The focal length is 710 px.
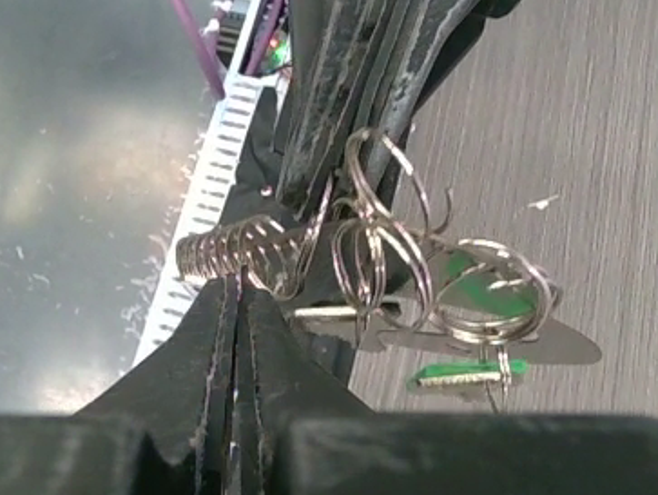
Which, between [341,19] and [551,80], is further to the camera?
[551,80]

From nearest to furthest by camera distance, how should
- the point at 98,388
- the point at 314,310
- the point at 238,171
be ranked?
1. the point at 314,310
2. the point at 98,388
3. the point at 238,171

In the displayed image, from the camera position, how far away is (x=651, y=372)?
1.582 feet

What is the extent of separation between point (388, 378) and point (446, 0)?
36.1 centimetres

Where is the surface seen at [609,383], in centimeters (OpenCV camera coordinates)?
(17.8, 8.6, 47.9)

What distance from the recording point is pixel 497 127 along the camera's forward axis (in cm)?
52.5

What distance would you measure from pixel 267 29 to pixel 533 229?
9.61 inches

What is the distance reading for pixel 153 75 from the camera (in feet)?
1.697

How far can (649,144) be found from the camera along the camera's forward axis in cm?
52.9

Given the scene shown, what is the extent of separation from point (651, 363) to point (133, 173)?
1.210 feet

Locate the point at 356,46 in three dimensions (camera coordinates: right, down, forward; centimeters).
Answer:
(0.5, -3.9, 13.6)

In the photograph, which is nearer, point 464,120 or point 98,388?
point 98,388

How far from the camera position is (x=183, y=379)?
8.9 centimetres

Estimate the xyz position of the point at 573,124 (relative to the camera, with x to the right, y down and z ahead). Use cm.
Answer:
(17.5, -9.0, 52.9)

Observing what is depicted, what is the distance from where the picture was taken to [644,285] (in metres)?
0.499

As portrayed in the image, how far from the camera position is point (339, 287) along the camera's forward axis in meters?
0.152

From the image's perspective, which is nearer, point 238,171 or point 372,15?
point 372,15

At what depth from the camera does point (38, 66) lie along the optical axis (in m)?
0.514

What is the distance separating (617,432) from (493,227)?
0.478 m

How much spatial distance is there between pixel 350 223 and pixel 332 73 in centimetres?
3.0

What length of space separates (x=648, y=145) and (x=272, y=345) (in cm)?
49.2

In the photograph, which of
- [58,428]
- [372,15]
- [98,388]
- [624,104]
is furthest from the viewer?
[624,104]

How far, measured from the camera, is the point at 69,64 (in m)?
0.515
